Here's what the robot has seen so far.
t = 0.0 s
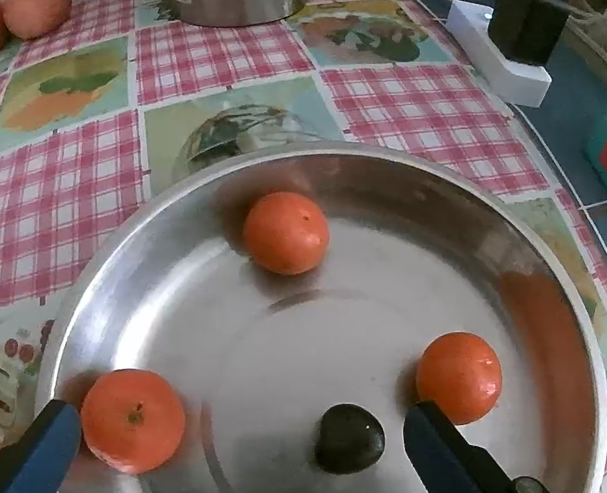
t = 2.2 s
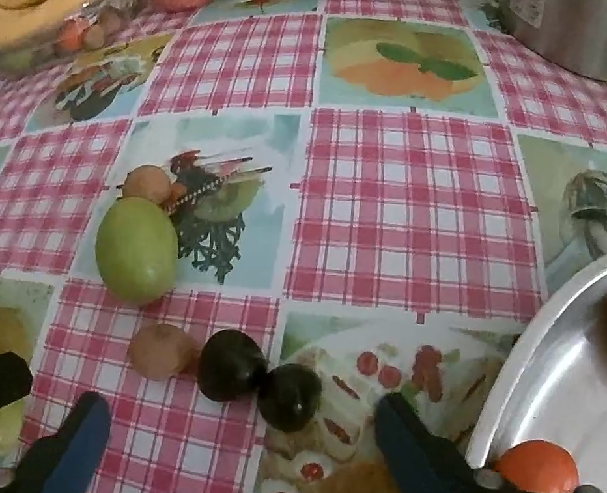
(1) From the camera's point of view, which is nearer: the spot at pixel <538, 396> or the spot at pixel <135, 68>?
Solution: Comparing the spot at pixel <538, 396> and the spot at pixel <135, 68>, the smaller distance from the camera belongs to the spot at pixel <538, 396>.
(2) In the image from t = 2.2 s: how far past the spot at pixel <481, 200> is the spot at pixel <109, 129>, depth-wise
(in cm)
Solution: Relative to the camera, the spot at pixel <109, 129> is deeper than the spot at pixel <481, 200> by 6.3 centimeters.
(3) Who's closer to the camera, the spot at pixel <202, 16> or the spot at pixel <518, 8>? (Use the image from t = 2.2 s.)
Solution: Comparing the spot at pixel <202, 16> and the spot at pixel <518, 8>, the smaller distance from the camera belongs to the spot at pixel <518, 8>.
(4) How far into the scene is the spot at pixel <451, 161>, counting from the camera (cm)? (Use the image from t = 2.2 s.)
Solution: The distance from the camera to the spot at pixel <451, 161> comes out to 20.5 centimeters.
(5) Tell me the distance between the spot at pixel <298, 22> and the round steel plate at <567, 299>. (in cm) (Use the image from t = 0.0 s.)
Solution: The 3D distance between the spot at pixel <298, 22> and the round steel plate at <567, 299> comes to 28.1 centimeters.
